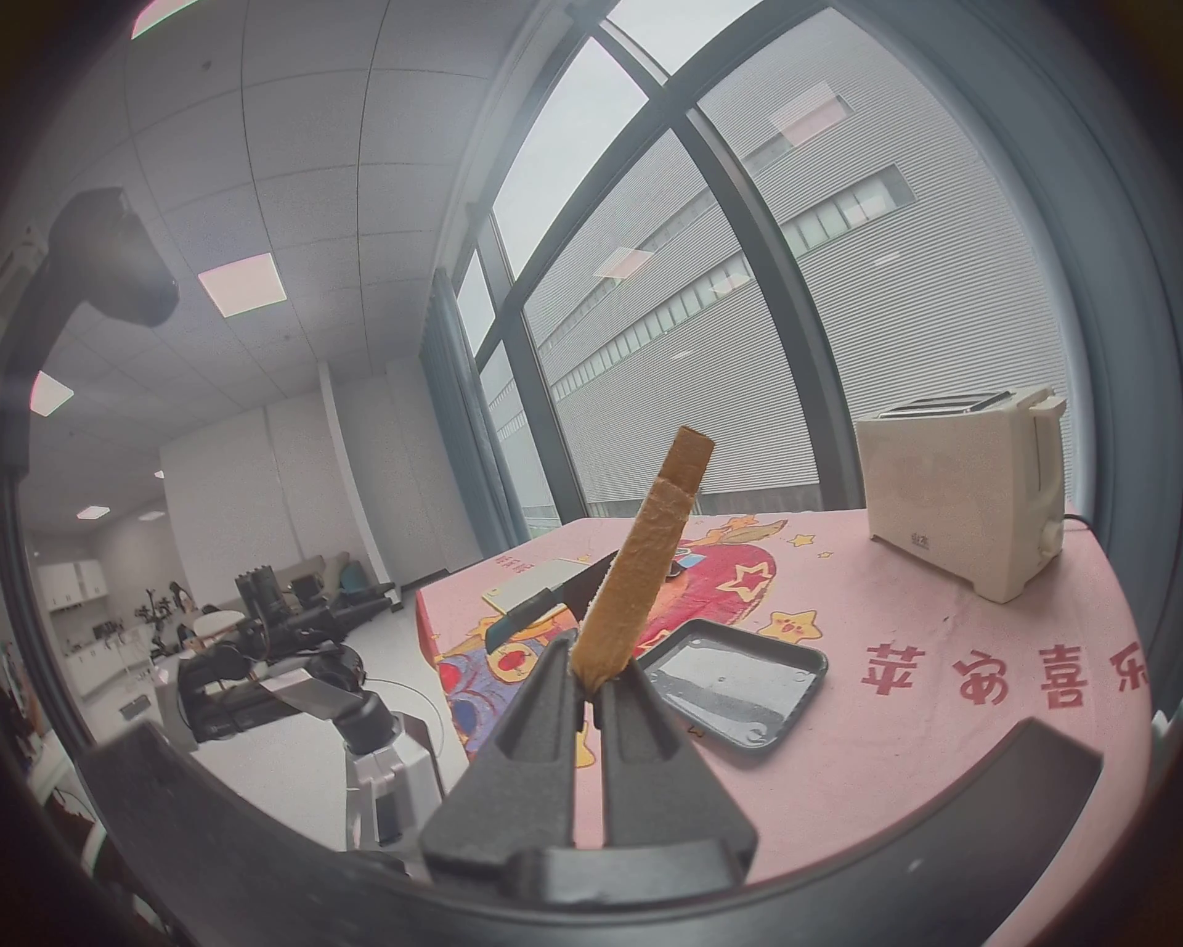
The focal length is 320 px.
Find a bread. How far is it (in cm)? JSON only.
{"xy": [618, 613], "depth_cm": 6.5}
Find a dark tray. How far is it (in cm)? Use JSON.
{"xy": [741, 685], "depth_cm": 21.6}
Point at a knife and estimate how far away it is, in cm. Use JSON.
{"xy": [573, 593], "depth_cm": 41.7}
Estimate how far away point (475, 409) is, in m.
2.347
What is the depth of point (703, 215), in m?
0.777
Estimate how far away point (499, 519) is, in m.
2.469
